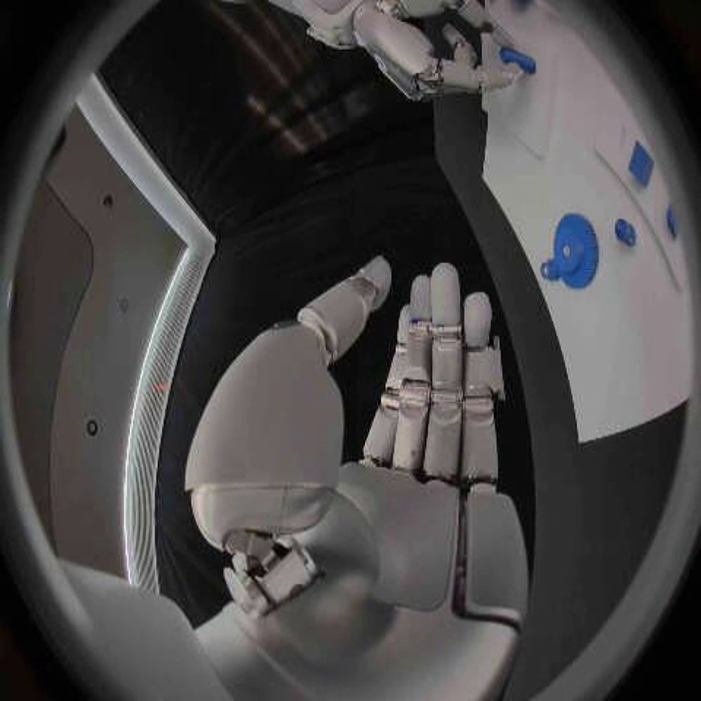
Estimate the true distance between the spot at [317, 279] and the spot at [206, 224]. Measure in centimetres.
123.0 cm
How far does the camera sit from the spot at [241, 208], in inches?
48.5 in
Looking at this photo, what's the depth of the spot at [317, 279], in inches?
36.0 in
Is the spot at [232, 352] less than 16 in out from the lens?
no
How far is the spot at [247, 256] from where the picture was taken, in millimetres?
1181 mm
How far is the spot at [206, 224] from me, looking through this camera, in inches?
48.9 in
